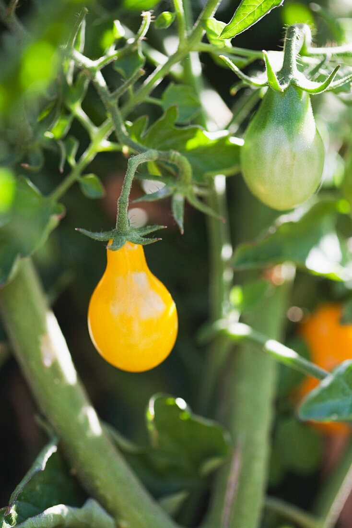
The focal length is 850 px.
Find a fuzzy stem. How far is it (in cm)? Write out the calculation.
Pixel: (291, 51)
Edges: (285, 80), (297, 24)
Apparent span = sqrt((297 - 285)^2 + (80 - 24)^2) = 57 px
True span ≈ 1.9 cm
Depth = focal length * true span / apparent span = 850 * 1.9 / 57 = 28.3 cm
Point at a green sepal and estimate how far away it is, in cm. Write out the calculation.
Pixel: (124, 236)
Edges: (75, 230), (165, 226)
Apparent span = sqrt((165 - 75)^2 + (230 - 226)^2) = 90 px
True span ≈ 3.0 cm
Depth = focal length * true span / apparent span = 850 * 3.0 / 90 = 28.3 cm
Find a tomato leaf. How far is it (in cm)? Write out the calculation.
Pixel: (175, 448)
Edges: (127, 460), (227, 433)
Apparent span = sqrt((227 - 127)^2 + (460 - 433)^2) = 104 px
True span ≈ 4.7 cm
Depth = focal length * true span / apparent span = 850 * 4.7 / 104 = 38.4 cm
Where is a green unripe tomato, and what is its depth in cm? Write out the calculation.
Pixel: (283, 150)
Edges: (280, 210), (287, 88)
Apparent span = sqrt((287 - 280)^2 + (210 - 88)^2) = 122 px
True span ≈ 4.2 cm
Depth = focal length * true span / apparent span = 850 * 4.2 / 122 = 29.3 cm
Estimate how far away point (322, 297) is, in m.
0.476
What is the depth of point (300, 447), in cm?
44.1
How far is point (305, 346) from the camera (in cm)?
45.4
